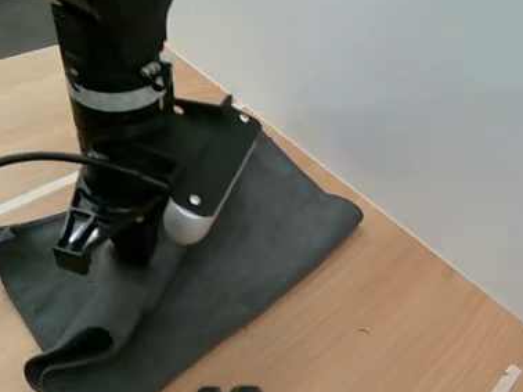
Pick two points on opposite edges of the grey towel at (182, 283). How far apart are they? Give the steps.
True span ≈ 32.4 cm
Opposite edges: (33, 333), (354, 227)
Span in pixels = √((354 − 33)² + (333 − 227)²) = 338 px
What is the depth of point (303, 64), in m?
0.592
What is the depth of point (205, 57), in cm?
69.7
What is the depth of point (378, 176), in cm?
59.9
